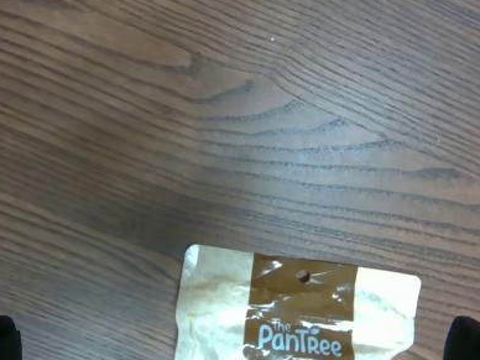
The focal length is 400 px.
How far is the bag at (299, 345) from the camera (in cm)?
27.3
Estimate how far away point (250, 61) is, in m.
0.242
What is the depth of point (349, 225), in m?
0.261
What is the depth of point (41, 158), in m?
0.245
